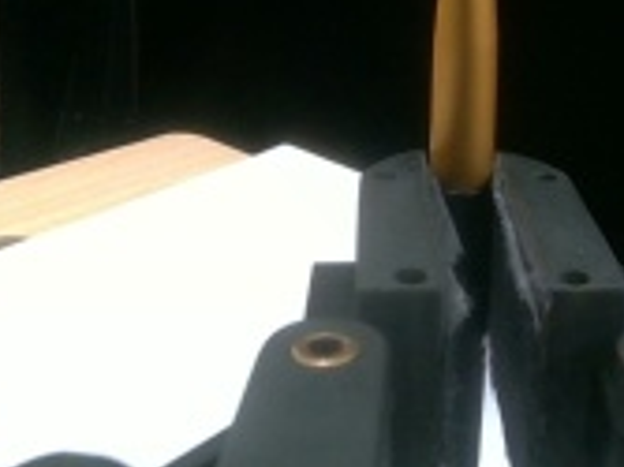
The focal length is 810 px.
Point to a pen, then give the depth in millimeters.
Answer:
[461, 20], 97 millimeters

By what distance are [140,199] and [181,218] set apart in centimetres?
3.3

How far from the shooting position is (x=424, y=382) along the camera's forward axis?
7.8 cm

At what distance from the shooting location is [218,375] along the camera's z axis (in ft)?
1.228

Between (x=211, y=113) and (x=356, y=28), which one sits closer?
(x=356, y=28)

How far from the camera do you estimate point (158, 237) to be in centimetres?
48.2

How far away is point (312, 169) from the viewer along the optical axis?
613mm

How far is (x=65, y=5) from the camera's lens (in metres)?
1.401

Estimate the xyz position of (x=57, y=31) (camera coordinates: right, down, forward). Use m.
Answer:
(-0.436, -0.350, 1.417)

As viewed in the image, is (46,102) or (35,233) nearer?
(35,233)

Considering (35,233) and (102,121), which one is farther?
(102,121)

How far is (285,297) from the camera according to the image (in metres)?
0.444

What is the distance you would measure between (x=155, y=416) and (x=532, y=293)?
0.952ft

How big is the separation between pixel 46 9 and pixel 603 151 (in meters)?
0.940

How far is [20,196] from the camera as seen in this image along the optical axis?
545 mm

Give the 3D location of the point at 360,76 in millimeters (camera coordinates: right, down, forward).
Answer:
(85, -272, 1383)

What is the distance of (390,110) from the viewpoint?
1374 millimetres

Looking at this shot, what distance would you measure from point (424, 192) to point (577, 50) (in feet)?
3.797
